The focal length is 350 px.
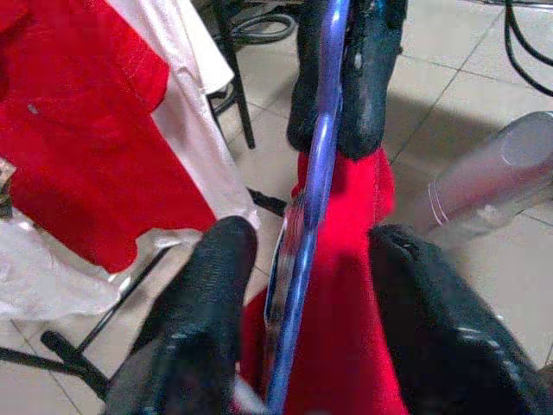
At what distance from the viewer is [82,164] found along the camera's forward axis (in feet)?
1.958

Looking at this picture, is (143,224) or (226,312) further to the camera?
(143,224)

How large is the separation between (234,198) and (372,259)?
34.26 inches

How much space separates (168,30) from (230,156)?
318 millimetres

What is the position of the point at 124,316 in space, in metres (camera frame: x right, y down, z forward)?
(-0.426, 0.289, 0.954)

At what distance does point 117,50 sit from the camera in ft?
1.541

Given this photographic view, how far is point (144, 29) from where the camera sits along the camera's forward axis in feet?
1.791

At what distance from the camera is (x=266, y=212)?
107.6 cm

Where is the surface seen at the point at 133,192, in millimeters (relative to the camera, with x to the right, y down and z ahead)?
(-287, -35, 681)

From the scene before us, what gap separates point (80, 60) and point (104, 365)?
0.756 metres

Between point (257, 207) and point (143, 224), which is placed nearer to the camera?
point (143, 224)

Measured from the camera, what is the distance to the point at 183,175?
682 millimetres

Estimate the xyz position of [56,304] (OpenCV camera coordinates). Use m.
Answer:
(-0.420, 0.177, 0.653)

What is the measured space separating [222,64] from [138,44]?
6.48 inches

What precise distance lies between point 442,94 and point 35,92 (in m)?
1.207

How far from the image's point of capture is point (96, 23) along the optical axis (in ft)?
1.451

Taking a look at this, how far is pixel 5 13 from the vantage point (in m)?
0.413

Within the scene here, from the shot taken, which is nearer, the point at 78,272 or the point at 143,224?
the point at 78,272

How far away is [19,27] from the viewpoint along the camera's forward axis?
16.85 inches

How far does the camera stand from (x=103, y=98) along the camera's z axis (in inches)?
20.44

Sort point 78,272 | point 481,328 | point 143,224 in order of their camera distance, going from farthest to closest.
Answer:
1. point 143,224
2. point 78,272
3. point 481,328

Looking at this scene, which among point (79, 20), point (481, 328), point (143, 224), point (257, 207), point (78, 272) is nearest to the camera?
point (481, 328)
